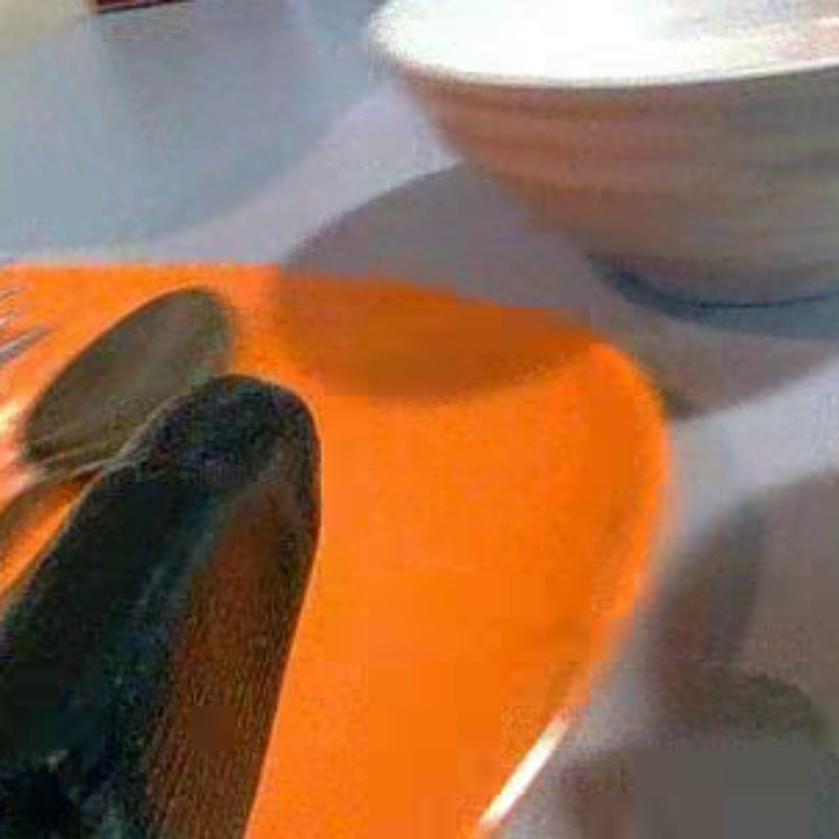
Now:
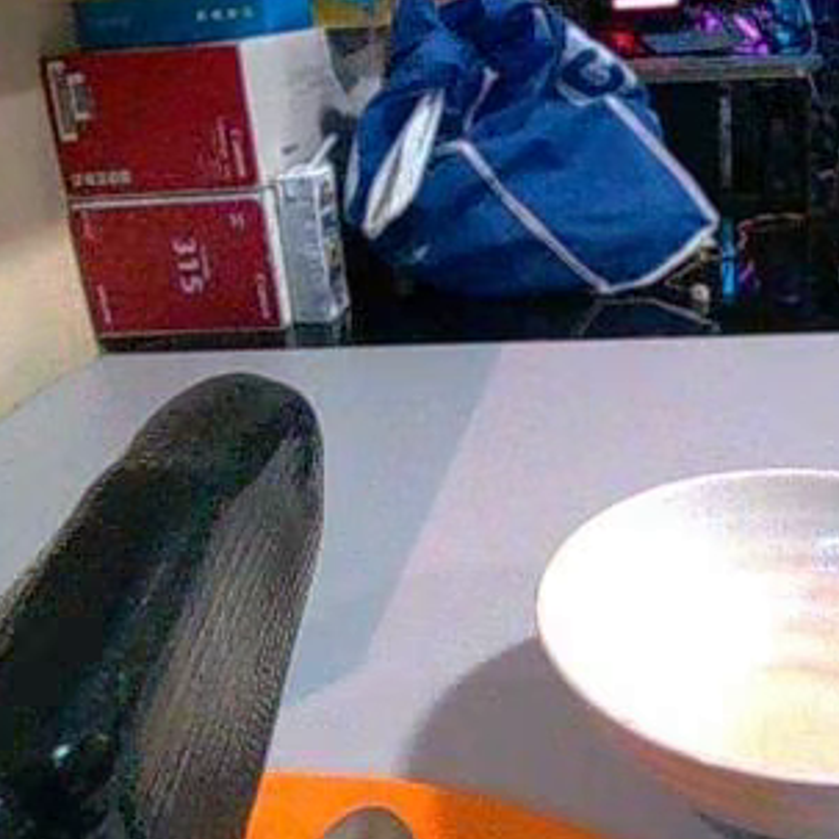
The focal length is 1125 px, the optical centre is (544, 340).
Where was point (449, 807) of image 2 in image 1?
[284, 287]
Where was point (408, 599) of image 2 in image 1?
[331, 148]
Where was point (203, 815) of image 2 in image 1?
on the gripper
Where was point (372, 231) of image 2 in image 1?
out of view
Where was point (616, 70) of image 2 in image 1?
out of view
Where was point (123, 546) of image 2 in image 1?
on the gripper
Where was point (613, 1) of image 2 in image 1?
out of view
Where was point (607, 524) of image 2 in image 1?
out of view
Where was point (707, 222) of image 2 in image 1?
out of view
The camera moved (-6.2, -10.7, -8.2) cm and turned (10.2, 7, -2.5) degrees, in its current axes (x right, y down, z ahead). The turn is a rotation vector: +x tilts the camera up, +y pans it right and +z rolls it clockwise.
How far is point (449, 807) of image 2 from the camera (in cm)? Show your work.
Match in image 1: (284, 287)
Lens distortion: small
Without the rotation = (284, 287) rotated by (-10.2, -7, 2.5) degrees = (130, 475)
Parallax in y = 475 - 807 = -332 px
Pixels from centre = 475 - 340 = 135 px
Depth = (focal length * move down - pixels from centre * move ahead) / parallax = (1125 * (-10.7) - 135 * (-8.2)) / (-332) = (-12037.5 - (-1107)) / (-332) = -10930.5 / (-332) = 32.9 cm
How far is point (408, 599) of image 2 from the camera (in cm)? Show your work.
Match in image 1: (331, 148)
Lens distortion: small
Without the rotation = (331, 148) rotated by (-10.2, -7, 2.5) degrees = (193, 335)
Parallax in y = 335 - 599 = -264 px
Pixels from centre = 335 - 340 = -5 px
Depth = (focal length * move down - pixels from centre * move ahead) / parallax = (1125 * (-10.7) - (-5) * (-8.2)) / (-264) = (-12037.5 - 41) / (-264) = -12078.5 / (-264) = 45.8 cm
